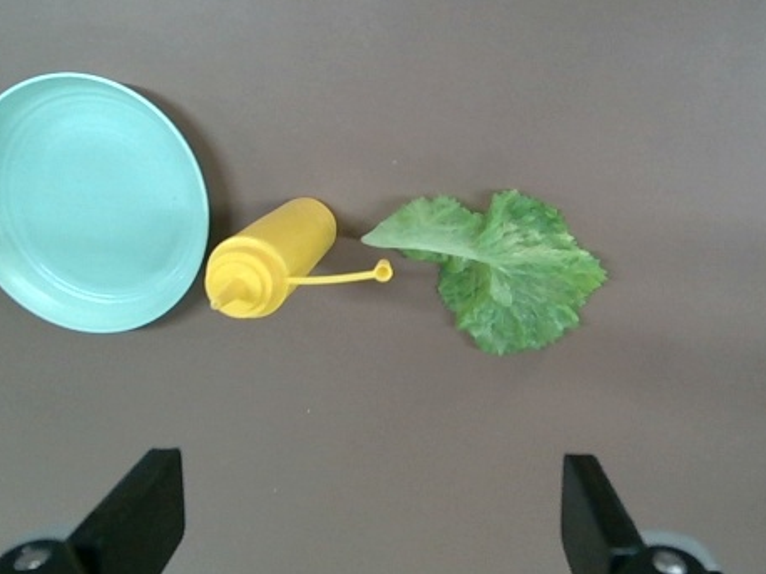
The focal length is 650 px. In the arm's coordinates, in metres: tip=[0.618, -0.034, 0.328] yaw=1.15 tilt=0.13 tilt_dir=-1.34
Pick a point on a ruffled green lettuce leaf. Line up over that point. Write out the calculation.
Ruffled green lettuce leaf: at (500, 273)
Going straight down, the gripper lands at: (444, 234)
Error right in the image ≈ 0.039 m
Error up in the image ≈ -0.029 m
Image right, in the arm's axes = (cos(yaw), sin(yaw)) = (cos(1.15), sin(1.15)) = (0.408, 0.913)
Image up, in the arm's axes = (-sin(yaw), cos(yaw)) = (-0.913, 0.408)
Move = error right * image right + error up * image up = 0.039 * (0.408, 0.913) + (-0.029) * (-0.913, 0.408) = (0.042, 0.024) m
Goal = tip + move = (0.618, -0.034) + (0.042, 0.024) = (0.660, -0.010) m
Distance to move = sqrt(0.042^2 + 0.024^2) = 0.048 m
Lined up already (within 0.02 m)? 0.048 >= 0.02, so no
